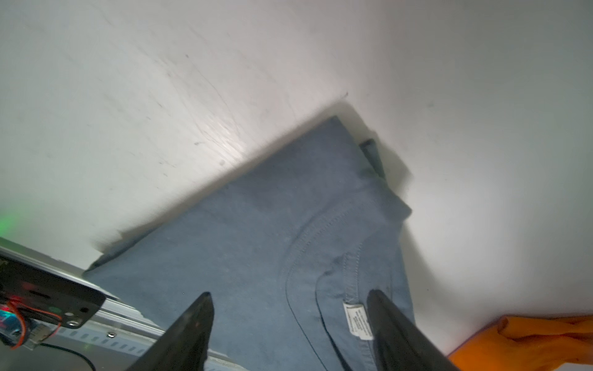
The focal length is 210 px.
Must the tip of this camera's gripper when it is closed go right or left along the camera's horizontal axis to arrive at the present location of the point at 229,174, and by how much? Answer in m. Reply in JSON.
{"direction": "left", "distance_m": 0.039}

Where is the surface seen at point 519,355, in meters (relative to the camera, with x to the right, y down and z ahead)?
(0.267, 0.190, 0.245)

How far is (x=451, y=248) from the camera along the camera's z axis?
6.73 inches

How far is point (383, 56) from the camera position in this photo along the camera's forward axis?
0.094 metres

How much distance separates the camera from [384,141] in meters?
0.116

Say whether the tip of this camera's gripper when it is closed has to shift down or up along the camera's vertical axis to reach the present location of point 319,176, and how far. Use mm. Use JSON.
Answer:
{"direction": "up", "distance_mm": 54}

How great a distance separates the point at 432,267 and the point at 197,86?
0.222 metres

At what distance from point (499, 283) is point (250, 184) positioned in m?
0.257

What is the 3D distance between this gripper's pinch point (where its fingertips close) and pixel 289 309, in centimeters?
11.0

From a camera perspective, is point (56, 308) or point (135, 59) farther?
point (56, 308)

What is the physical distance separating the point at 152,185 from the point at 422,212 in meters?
0.181

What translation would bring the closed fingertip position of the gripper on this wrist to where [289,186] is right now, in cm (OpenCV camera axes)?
(-0.2, -4.9, 3.2)

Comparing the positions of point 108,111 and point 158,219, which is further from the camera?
point 158,219

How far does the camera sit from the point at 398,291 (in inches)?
6.92

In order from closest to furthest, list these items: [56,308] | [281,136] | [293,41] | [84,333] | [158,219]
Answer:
[293,41] → [281,136] → [158,219] → [56,308] → [84,333]

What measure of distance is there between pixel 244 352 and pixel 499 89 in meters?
0.300

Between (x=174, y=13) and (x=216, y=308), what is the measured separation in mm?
201

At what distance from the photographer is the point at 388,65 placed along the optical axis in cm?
9.6

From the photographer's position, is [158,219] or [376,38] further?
[158,219]

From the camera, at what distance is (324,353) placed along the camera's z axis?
0.226m

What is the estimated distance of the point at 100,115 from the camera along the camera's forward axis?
0.345 feet

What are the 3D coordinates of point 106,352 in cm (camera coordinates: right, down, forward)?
(-25.3, 21.5, 28.1)

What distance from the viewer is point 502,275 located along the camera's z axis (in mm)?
195

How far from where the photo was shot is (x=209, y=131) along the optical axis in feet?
0.362

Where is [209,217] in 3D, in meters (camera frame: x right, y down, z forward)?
(-0.055, 0.022, 0.138)

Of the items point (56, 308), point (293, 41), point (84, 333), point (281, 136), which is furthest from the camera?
point (84, 333)

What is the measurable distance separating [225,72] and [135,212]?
0.365 feet
